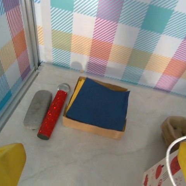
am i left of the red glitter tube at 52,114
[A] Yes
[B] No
[B]
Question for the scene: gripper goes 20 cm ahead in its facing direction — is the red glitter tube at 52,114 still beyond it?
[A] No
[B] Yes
[B]
